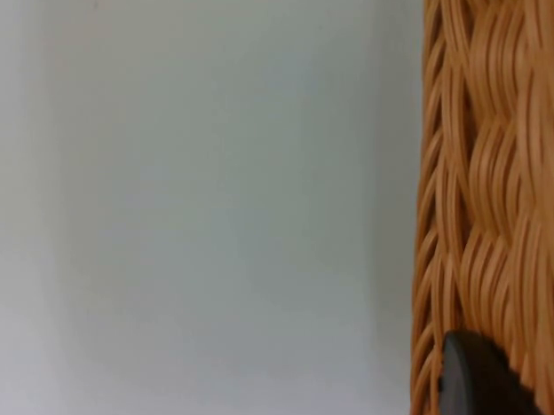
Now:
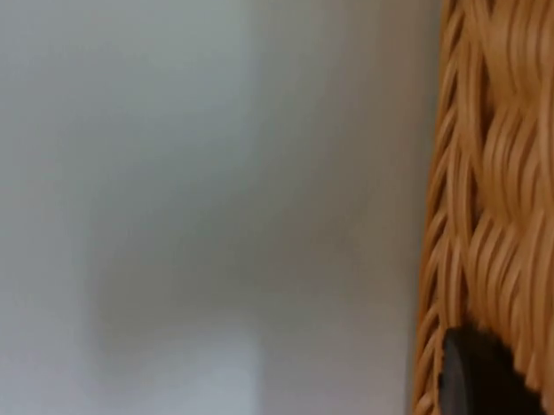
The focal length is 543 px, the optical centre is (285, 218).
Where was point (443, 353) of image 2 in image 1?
on the gripper
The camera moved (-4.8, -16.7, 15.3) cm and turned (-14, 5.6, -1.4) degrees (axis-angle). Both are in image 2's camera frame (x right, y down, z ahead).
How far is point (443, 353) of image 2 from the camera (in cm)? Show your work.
In image 1: it moves with the camera, so can't triangulate
Depth ≈ 12.8 cm
